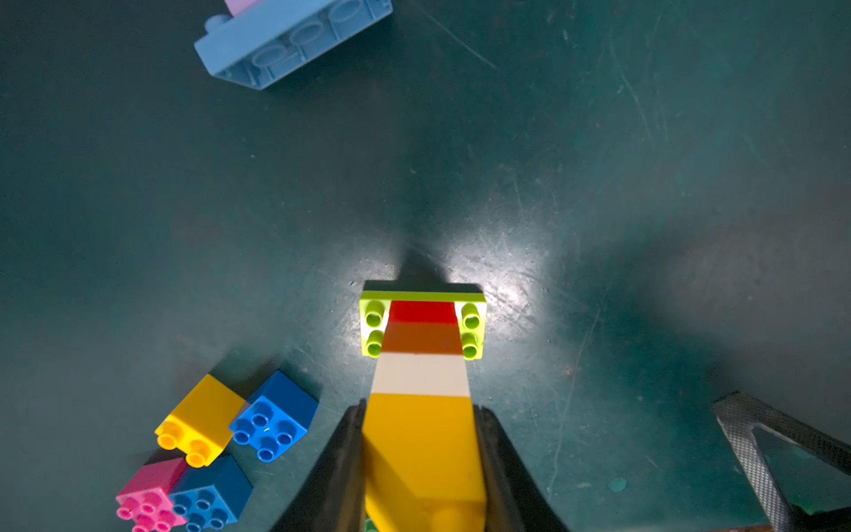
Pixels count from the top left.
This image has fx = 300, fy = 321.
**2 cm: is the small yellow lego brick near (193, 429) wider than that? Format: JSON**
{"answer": true}

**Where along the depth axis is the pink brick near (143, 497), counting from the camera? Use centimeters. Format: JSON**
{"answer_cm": 17.9}

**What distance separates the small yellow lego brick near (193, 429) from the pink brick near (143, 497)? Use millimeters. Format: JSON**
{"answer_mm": 80}

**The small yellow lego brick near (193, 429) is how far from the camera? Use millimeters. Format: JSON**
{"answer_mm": 151}

